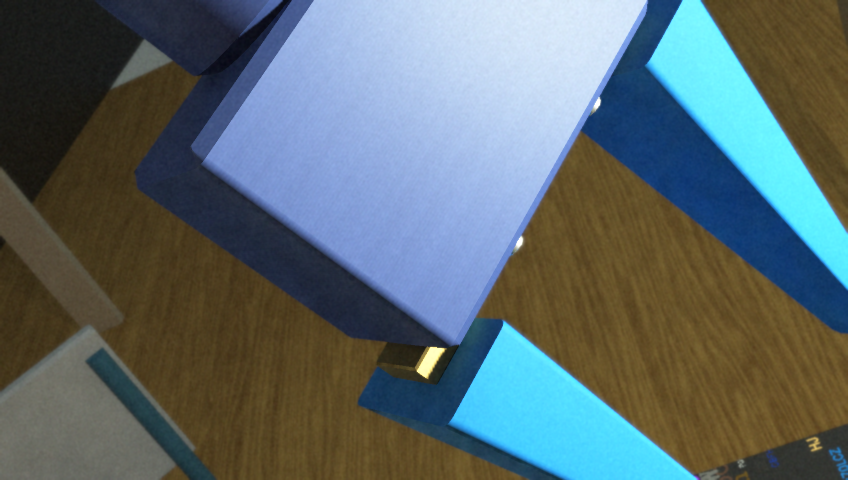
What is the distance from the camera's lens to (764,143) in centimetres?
23.6

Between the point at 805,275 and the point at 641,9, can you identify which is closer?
the point at 641,9

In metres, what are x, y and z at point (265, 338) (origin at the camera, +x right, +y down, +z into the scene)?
(-0.404, 0.251, 2.675)

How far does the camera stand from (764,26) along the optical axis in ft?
9.129

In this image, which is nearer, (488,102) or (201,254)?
(488,102)

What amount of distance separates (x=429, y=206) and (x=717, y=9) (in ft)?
9.682

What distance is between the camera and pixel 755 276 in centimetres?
211.4

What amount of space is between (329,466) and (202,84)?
2087mm

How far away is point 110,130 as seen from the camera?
422.0 cm

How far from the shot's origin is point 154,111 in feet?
13.692

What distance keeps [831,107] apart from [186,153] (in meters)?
2.461

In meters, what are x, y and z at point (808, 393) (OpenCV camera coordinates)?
(0.678, 0.271, 1.848)

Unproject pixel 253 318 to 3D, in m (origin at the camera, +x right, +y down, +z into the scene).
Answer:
(-0.450, 0.207, 2.767)

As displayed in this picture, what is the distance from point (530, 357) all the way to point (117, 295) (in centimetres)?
312.2

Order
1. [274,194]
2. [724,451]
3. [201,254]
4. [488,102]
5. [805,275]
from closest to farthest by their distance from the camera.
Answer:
[274,194]
[488,102]
[805,275]
[724,451]
[201,254]

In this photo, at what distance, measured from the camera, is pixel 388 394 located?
0.217 metres

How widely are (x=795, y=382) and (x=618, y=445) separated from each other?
1.790 metres

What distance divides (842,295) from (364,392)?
122 mm

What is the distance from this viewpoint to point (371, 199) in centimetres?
18.3

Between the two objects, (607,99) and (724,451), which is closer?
(607,99)

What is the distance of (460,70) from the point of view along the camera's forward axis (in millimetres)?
192

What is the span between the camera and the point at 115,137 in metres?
4.141

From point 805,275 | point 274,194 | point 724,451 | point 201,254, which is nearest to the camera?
point 274,194
